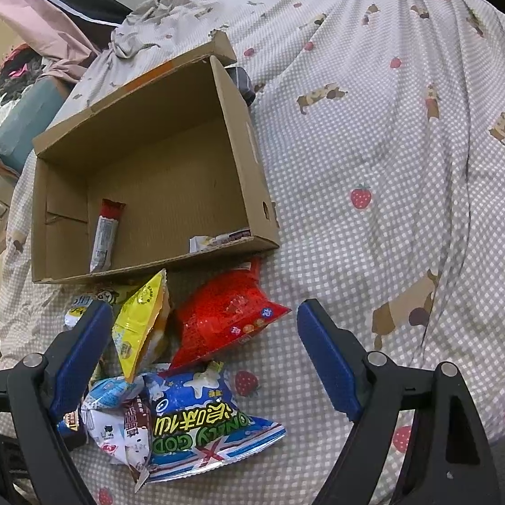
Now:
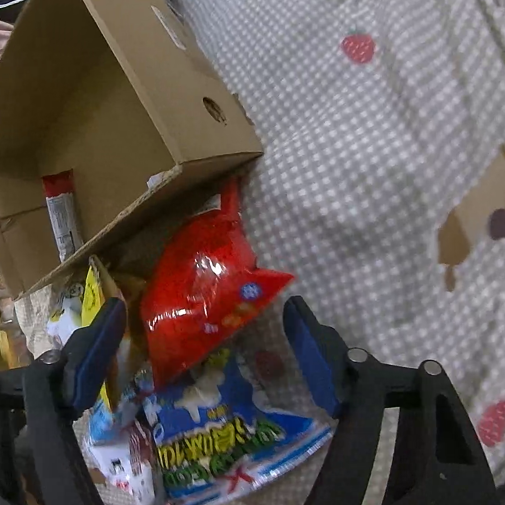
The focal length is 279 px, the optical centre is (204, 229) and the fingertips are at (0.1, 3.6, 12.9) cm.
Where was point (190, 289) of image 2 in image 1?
[226, 307]
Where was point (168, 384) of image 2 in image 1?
[186, 367]
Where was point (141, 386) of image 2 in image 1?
[159, 367]
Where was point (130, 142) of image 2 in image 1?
[185, 207]
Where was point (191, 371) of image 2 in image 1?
[203, 363]
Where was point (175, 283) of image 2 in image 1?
[215, 302]
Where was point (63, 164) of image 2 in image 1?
[116, 196]
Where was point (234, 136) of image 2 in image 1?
[271, 231]
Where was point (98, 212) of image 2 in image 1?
[132, 247]
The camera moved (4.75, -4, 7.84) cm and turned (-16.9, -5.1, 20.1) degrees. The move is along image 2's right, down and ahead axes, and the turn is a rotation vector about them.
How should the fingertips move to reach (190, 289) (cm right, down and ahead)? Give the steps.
Same point in image 1: (226, 307)
Lens distortion: small
Without the rotation = (226, 307) rotated by (16.9, 5.1, -20.1) degrees = (261, 209)
Parallax in y = 209 - 289 = -80 px
Pixels from centre = 209 - 229 = -20 px
Depth = (focal length * move down - pixels from centre * move ahead) / parallax = (279 * (-4) - (-20) * 7.84) / (-80) = (-1116 - (-156.8)) / (-80) = -959.2 / (-80) = 12.0 cm
Right of the camera = (x - centre x) * depth / focal length = (190 - 204) * 12.0 / 279 = -0.6 cm
Down from the camera = (y - centre y) * depth / focal length = (289 - 229) * 12.0 / 279 = 2.6 cm
From the fingertips = (right, down, depth) - fingertips = (-0.6, 2.6, 12.0) - (0.1, 3.6, 12.9) = (-0.7, -1.0, -0.9) cm
Would closing now pinch that exact spot? maybe
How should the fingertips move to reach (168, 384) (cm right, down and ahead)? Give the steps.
Same point in image 1: (186, 367)
Lens distortion: noticeable, but triangulation still works here
Without the rotation = (186, 367) rotated by (16.9, 5.1, -20.1) degrees = (242, 271)
Parallax in y = 271 - 384 = -113 px
Pixels from centre = 271 - 229 = 42 px
Depth = (focal length * move down - pixels from centre * move ahead) / parallax = (279 * (-4) - 42 * 7.84) / (-113) = (-1116 - 329.28) / (-113) = -1445.28 / (-113) = 12.8 cm
Right of the camera ≈ -1.9 cm
Down from the camera ≈ 8.0 cm
From the fingertips = (right, down, depth) - fingertips = (-1.9, 8.0, 12.8) - (0.1, 3.6, 12.9) = (-2.0, 4.4, -0.1) cm
Would closing now pinch that exact spot? no
